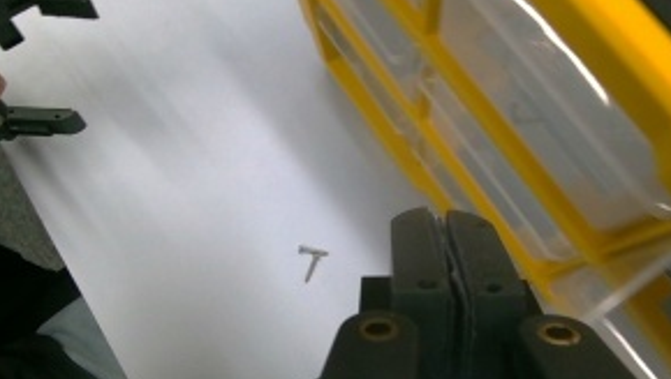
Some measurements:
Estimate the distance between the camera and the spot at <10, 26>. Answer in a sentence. From the lens, the spot at <10, 26> is about 40.8 centimetres away.
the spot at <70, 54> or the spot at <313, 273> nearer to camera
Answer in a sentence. Depth-wise, of the spot at <70, 54> and the spot at <313, 273>, the nearer is the spot at <313, 273>.
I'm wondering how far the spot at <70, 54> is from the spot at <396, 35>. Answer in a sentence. A straight line from the spot at <396, 35> to the spot at <70, 54> would be 38.2 centimetres long.
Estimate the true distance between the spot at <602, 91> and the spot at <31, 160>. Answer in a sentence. The Euclidean distance from the spot at <602, 91> to the spot at <31, 160> measures 48.5 centimetres.
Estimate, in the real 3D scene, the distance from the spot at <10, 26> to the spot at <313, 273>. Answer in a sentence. The Euclidean distance from the spot at <10, 26> to the spot at <313, 273> measures 29.2 centimetres.
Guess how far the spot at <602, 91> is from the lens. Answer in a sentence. The spot at <602, 91> has a depth from the camera of 13.4 centimetres.
